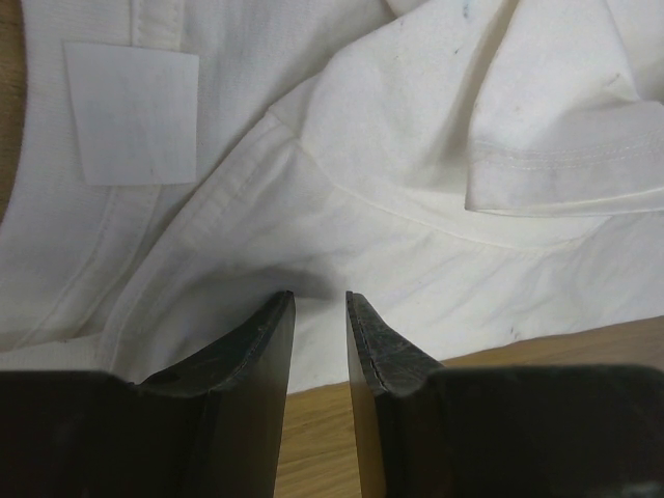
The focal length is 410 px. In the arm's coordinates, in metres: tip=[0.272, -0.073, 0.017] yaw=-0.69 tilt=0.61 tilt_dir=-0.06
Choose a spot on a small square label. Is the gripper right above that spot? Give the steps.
Small square label: pixel (135, 95)
Where the gripper would land: (313, 293)
Offset right in the picture ≈ -0.045 m
Offset up in the picture ≈ 0.075 m
Picture right, in the arm's axes = (cos(yaw), sin(yaw)) = (cos(-0.69), sin(-0.69)) = (0.771, -0.637)
Picture up, in the arm's axes = (-sin(yaw), cos(yaw)) = (0.637, 0.771)
Move = offset right × picture right + offset up × picture up = -0.045 × (0.771, -0.637) + 0.075 × (0.637, 0.771) = (0.013, 0.086) m
Target = tip + move = (0.272, -0.073) + (0.013, 0.086) = (0.285, 0.013) m
Distance to move = √(0.013² + 0.086²) = 0.087 m
Lined up (within 0.02 m)? 0.087 ≥ 0.02, so no
